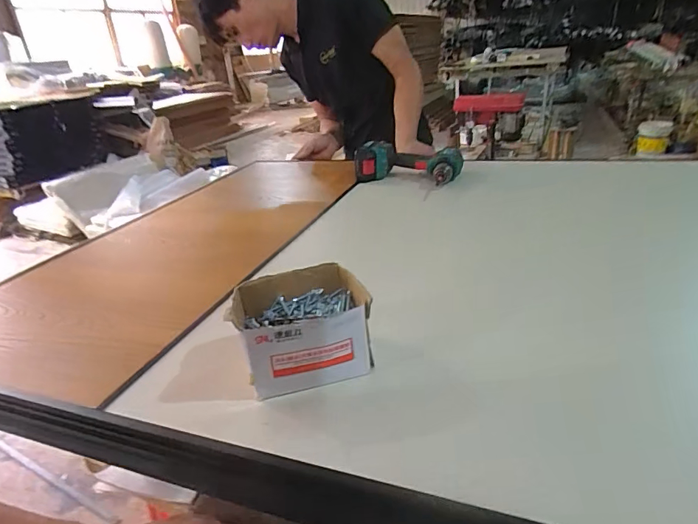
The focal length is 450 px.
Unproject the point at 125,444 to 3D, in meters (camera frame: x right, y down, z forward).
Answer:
(-0.211, 0.173, 0.425)

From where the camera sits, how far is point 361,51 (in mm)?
1255

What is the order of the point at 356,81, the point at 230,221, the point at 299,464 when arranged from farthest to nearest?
the point at 356,81 > the point at 230,221 > the point at 299,464

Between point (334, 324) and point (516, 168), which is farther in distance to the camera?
point (516, 168)

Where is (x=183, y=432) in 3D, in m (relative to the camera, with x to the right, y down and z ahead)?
(-0.143, 0.148, 0.389)

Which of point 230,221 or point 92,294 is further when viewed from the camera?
point 230,221

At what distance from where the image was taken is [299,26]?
133.7cm

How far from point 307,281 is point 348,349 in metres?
0.097

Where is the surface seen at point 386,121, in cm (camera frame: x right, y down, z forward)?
(12.2, -45.8, 146.6)

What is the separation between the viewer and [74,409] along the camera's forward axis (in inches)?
16.93

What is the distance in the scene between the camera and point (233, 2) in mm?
1355

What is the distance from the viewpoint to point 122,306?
60.9cm

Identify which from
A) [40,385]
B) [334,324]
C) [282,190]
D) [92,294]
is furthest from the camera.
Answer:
[282,190]

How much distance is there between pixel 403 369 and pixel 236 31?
139.6cm

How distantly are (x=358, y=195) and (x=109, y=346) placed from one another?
2.094ft

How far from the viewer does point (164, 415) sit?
41.2 cm

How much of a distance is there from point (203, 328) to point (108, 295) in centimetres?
21.8

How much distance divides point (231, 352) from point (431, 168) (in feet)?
2.138

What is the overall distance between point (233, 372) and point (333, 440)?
0.141 m

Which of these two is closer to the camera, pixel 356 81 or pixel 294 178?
pixel 294 178

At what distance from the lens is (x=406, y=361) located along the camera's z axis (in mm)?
449

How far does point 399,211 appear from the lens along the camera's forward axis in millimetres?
1056

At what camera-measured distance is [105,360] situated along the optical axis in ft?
1.648
